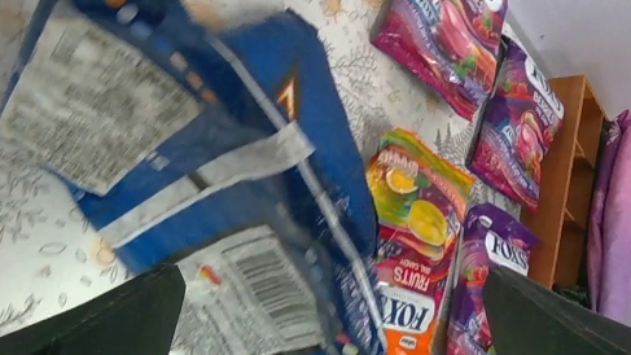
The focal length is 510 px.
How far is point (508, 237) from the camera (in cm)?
51.8
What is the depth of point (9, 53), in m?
0.210
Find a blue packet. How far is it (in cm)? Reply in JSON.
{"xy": [201, 144], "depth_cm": 17.6}
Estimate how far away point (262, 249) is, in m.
0.206
